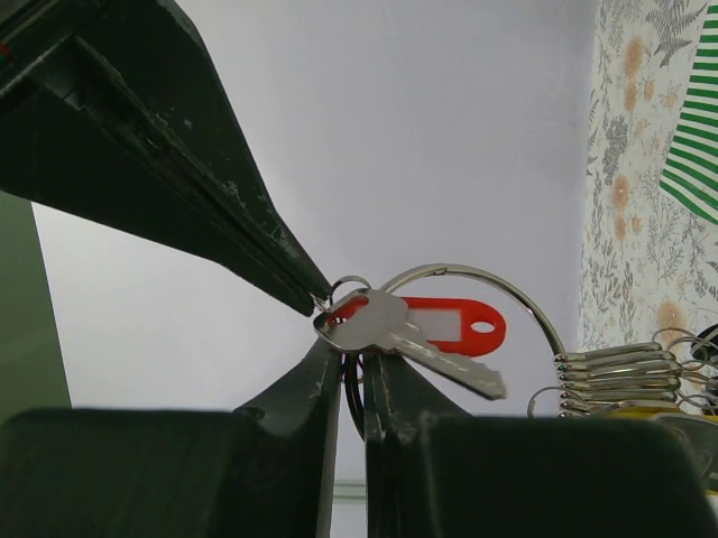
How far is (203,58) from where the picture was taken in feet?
0.304

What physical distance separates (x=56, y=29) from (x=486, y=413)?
78.7 cm

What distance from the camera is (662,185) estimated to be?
1.262 ft

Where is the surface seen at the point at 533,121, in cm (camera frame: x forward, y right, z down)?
(63.5, 25.2, -22.5)

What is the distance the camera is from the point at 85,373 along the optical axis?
830mm

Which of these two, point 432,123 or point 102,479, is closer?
point 102,479

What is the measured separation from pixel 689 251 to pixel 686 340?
0.264ft

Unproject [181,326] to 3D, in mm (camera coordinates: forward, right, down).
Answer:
(780, -324, 93)

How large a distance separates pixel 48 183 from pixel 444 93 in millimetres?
634

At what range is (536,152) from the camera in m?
0.646

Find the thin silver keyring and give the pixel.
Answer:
(482, 284)

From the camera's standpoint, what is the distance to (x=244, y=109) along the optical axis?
0.672 m

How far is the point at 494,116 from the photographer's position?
0.639 metres

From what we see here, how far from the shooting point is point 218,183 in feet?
0.326

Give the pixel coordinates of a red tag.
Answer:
[449, 325]

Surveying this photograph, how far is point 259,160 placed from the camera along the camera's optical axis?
691 mm

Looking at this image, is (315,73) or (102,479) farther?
(315,73)

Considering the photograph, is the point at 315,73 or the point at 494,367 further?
the point at 494,367

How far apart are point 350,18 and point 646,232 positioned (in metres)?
0.485
